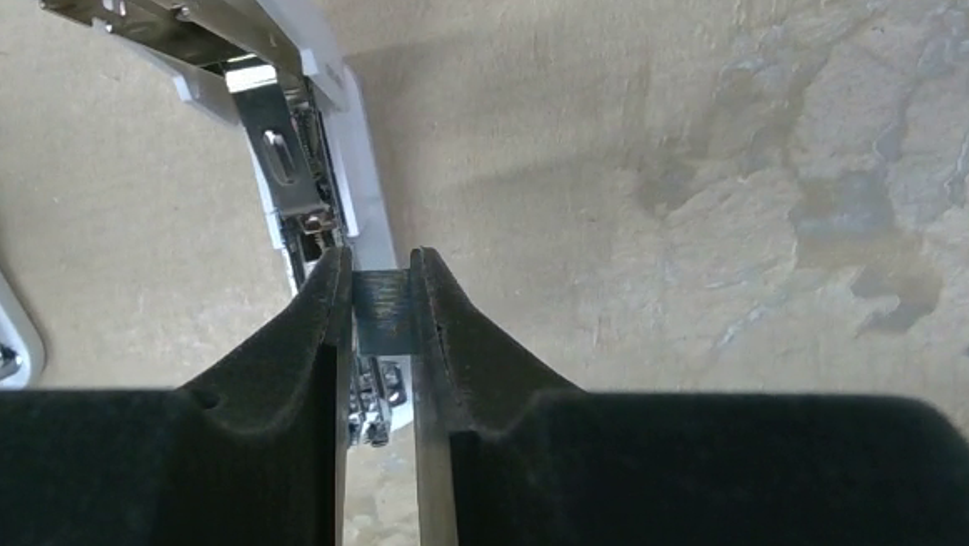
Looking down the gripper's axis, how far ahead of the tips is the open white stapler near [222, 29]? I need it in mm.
10 millimeters

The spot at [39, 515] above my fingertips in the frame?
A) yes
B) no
B

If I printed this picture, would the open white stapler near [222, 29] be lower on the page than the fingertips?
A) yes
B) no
B

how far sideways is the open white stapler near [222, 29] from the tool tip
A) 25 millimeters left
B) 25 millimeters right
A

